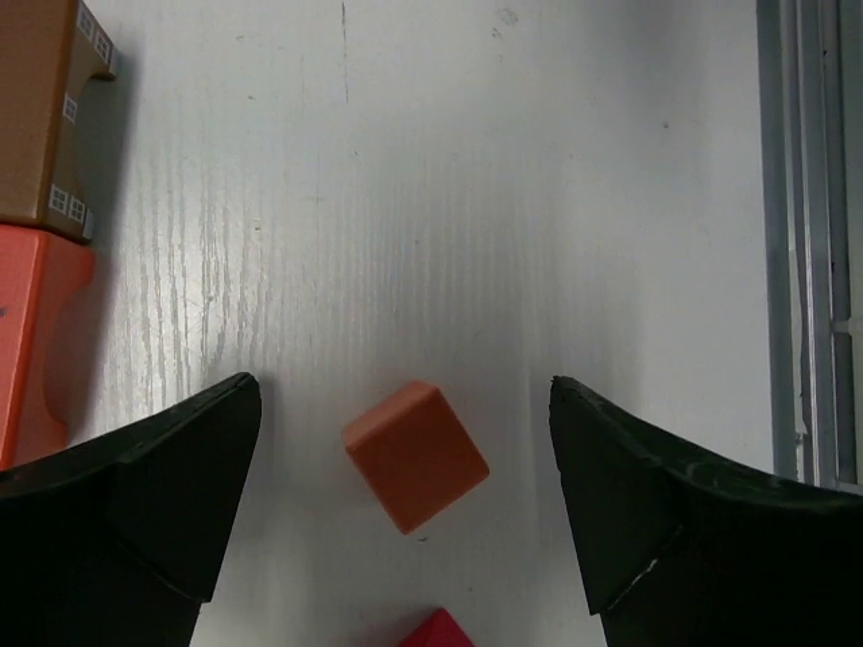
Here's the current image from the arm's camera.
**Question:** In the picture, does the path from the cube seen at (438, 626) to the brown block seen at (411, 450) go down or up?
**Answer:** Up

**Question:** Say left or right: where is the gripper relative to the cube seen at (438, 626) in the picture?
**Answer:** Left

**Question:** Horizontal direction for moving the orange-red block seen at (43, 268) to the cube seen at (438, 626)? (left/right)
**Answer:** Right

